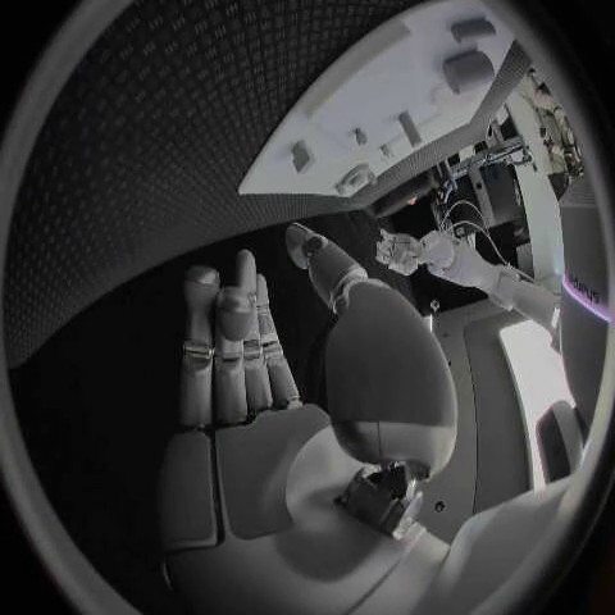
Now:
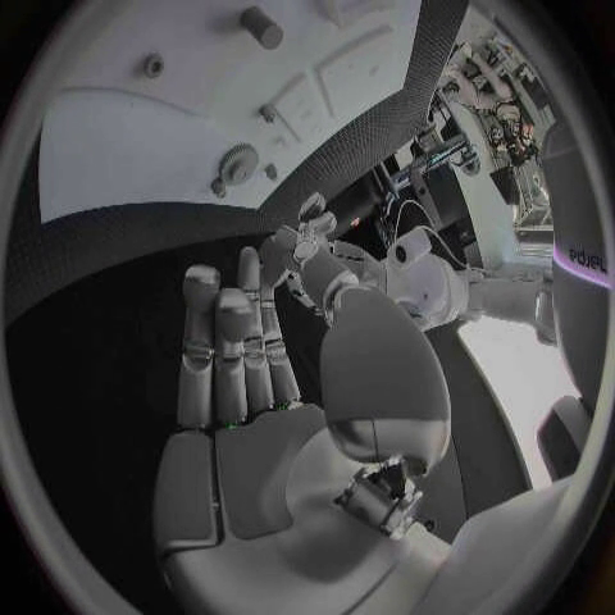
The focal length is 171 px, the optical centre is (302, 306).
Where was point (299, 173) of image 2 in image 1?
[384, 172]
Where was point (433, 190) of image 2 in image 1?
[490, 186]
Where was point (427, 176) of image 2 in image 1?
[485, 170]
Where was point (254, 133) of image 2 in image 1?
[372, 155]
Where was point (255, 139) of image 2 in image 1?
[371, 158]
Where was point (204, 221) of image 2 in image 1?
[317, 202]
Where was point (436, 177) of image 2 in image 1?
[493, 174]
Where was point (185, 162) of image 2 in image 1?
[332, 170]
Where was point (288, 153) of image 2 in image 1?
[384, 163]
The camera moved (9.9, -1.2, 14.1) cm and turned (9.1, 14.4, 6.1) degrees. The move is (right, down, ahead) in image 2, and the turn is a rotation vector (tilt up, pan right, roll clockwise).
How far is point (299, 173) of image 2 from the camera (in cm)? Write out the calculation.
Same point in image 1: (384, 172)
Lens distortion: too large to triangulate
Depth ≈ 34.1 cm
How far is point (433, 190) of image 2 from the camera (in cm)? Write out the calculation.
Same point in image 1: (490, 186)
Lens distortion: too large to triangulate
Depth ≈ 78.1 cm
